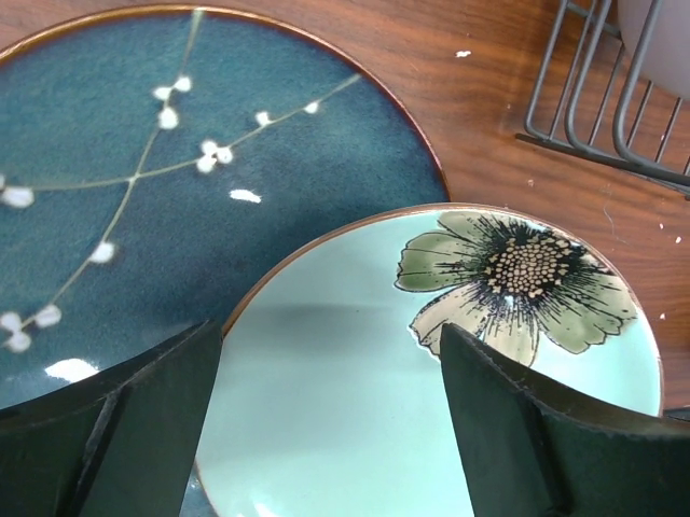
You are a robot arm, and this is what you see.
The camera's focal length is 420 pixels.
What's the distance from my viewpoint to the spot at x=457, y=319? I need it in inches.
=> 7.1
camera to the spot at x=136, y=436 distance pls
I need it in inches.
=> 3.5
How far are the spot at x=525, y=220 and the spot at x=98, y=459 from each other? I need it in inches.
=> 5.8
Range to the spot at x=98, y=459? I need it in inches.
=> 3.0
I'm wondering how far the spot at x=457, y=319 is from the spot at x=136, y=436. I need it in inches.
=> 5.1
From the camera, how far is the spot at x=313, y=273? I need it in inches.
=> 6.2
Calculate the distance from the spot at x=313, y=273 to the spot at x=542, y=322. I need it in inches.
=> 4.1
